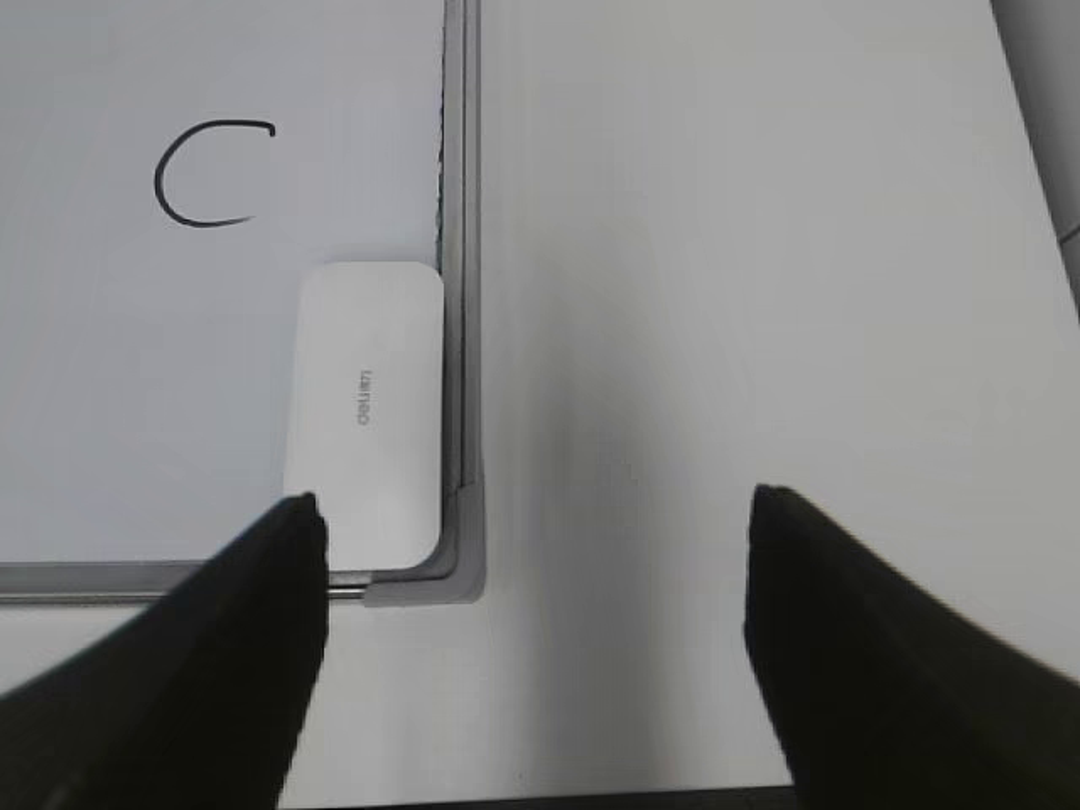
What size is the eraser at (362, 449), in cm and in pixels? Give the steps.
Actual size: about 13.5 cm
Opposite edges: (361, 569), (366, 262)
Size in the image = sqrt((366 - 361)^2 + (569 - 262)^2) = 307 px
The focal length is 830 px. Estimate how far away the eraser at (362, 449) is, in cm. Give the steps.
Distance = focal length * actual size / size in the image = 830 * 13.5 / 307 = 36.5 cm
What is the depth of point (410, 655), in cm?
34.4
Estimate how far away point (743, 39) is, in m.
0.449
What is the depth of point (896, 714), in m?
0.079
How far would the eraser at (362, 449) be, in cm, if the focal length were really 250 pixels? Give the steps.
Distance = focal length * actual size / size in the image = 250 * 13.5 / 307 = 11.0 cm
